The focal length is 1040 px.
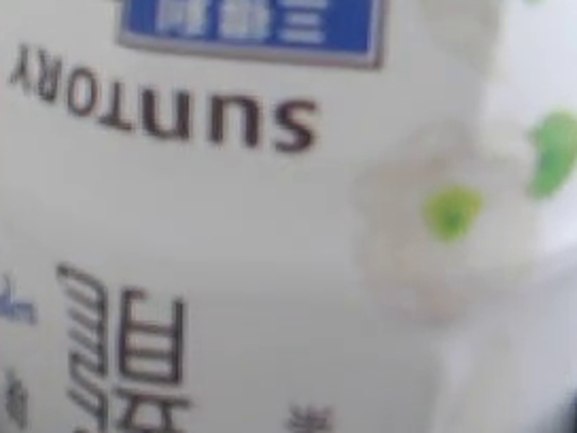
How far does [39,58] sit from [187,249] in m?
0.02

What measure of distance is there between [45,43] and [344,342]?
0.108 feet

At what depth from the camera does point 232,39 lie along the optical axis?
0.243 ft

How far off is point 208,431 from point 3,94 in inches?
1.27

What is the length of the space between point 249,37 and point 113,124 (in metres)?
0.01

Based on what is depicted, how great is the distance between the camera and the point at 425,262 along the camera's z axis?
80 mm

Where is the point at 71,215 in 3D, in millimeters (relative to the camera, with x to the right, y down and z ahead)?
(-17, 0, 83)

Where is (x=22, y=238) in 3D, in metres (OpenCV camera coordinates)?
(-0.022, 0.002, 0.088)

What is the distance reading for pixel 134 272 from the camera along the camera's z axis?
0.08 meters

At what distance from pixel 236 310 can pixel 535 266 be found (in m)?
0.02

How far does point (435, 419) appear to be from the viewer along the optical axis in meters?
0.09

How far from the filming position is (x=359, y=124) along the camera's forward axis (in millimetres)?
76

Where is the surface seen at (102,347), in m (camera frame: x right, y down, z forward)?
(-0.015, 0.010, 0.085)

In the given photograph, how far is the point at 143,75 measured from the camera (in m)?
0.08

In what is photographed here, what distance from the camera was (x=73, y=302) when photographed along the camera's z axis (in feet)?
0.28

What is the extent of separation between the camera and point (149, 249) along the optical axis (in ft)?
0.27

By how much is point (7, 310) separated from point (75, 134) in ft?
0.06

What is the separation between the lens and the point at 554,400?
0.09m
